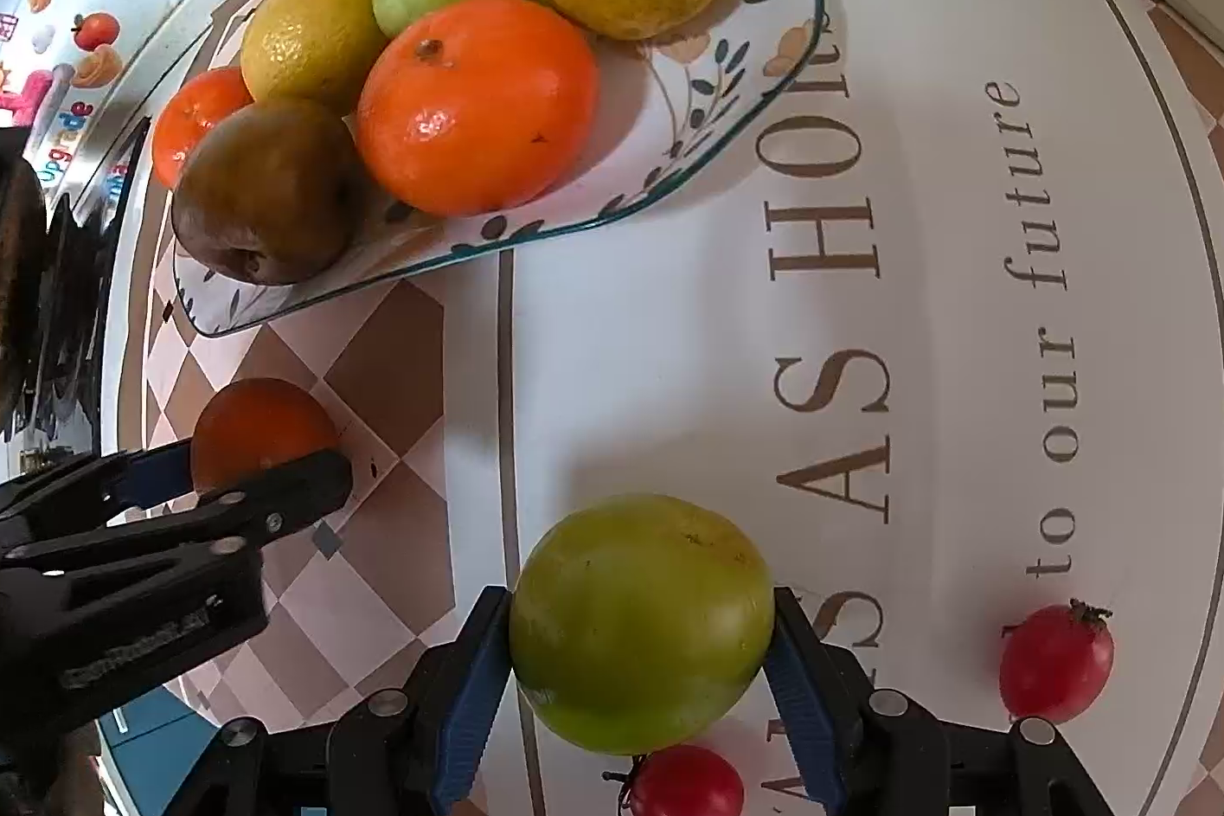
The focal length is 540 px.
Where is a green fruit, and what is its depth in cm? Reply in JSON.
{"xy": [641, 613], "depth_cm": 8.8}
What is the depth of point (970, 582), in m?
0.11
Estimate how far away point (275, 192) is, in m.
0.10
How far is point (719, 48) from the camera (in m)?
0.11
